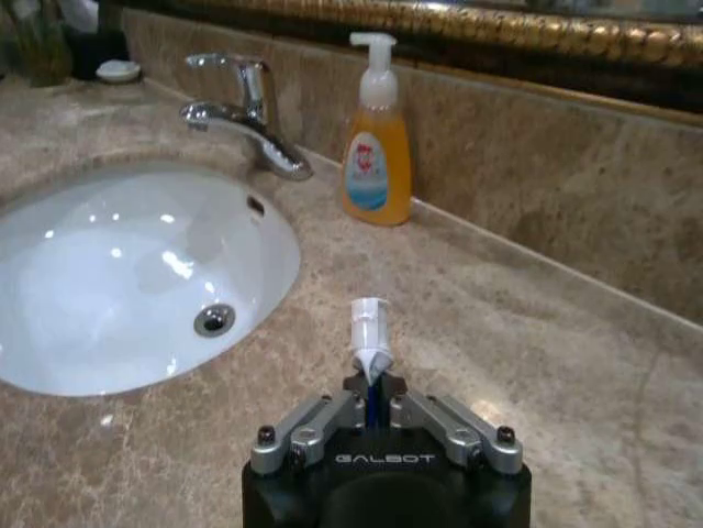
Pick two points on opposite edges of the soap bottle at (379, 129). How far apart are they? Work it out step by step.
Actual span ≈ 6.2 cm
Endpoints: (352, 129), (404, 129)
Apparent span = 404 - 352 = 52 px
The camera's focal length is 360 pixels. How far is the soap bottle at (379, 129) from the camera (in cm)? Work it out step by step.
Depth = focal length × actual span / apparent span = 360 × 6.2 / 52 = 42.9 cm
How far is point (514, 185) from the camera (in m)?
0.399
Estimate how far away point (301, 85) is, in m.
0.597
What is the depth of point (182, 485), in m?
0.211
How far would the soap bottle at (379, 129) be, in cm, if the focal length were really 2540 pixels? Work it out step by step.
Depth = focal length × actual span / apparent span = 2540 × 6.2 / 52 = 302.8 cm
